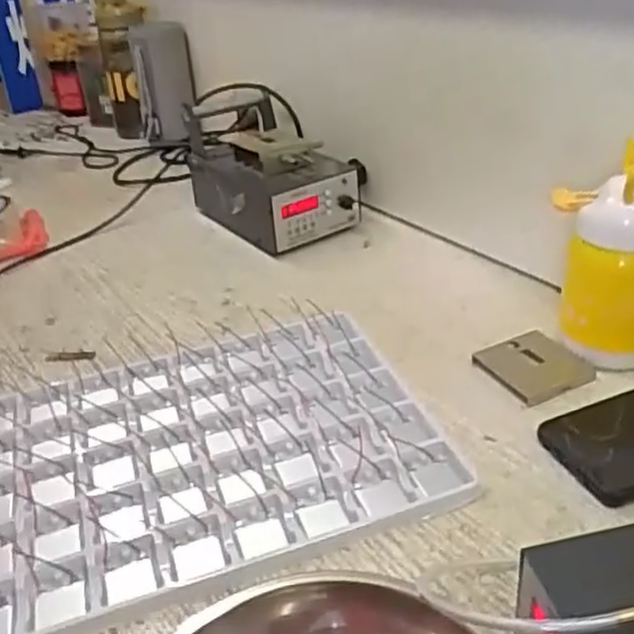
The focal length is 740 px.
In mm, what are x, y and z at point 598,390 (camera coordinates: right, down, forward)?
(202, 53, 531)

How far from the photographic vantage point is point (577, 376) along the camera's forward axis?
548 mm

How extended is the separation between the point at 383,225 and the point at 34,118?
77.2 centimetres

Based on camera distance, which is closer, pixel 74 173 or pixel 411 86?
pixel 411 86

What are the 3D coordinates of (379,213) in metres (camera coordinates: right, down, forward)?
(0.070, -0.116, 0.819)

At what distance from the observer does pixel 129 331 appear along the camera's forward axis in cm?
64.9

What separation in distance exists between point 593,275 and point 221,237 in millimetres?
421

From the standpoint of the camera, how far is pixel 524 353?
57.3cm

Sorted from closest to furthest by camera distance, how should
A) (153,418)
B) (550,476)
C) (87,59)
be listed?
(550,476) < (153,418) < (87,59)

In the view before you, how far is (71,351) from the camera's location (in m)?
0.634

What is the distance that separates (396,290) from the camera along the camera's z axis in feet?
2.245

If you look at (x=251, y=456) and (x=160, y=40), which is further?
(x=160, y=40)

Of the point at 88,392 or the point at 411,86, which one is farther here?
the point at 411,86

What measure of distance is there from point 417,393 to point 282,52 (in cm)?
54.4

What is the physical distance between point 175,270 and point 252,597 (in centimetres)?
42.5

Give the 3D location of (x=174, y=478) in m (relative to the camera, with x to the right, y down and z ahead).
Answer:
(-0.092, 0.104, 0.482)

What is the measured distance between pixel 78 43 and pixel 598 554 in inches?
44.50

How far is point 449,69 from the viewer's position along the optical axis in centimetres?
71.2

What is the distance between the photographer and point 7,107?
4.418 ft

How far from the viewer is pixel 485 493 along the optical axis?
46.1cm

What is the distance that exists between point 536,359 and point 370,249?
0.248 meters

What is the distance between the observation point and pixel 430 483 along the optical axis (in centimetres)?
47.5

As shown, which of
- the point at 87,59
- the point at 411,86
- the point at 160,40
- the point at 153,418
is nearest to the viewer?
the point at 153,418
